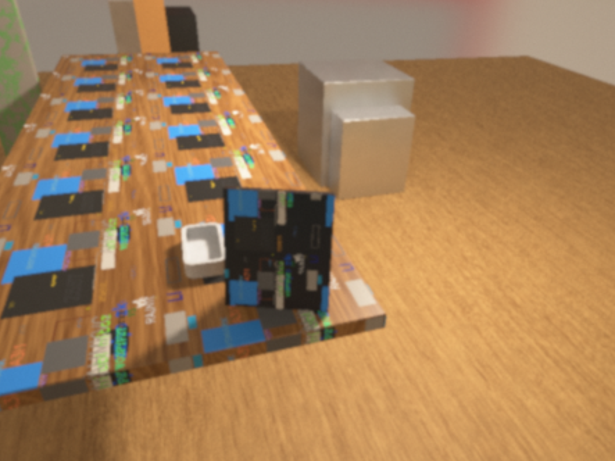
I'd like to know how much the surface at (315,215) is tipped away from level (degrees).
75 degrees.
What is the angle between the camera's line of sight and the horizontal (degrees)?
32 degrees.
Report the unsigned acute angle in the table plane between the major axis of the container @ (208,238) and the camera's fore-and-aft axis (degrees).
15 degrees.
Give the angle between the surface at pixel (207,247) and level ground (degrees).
0 degrees.
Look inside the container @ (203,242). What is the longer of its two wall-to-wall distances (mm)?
110 mm.
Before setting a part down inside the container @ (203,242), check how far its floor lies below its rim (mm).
22 mm.
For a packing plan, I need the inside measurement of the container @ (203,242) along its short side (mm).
55 mm.
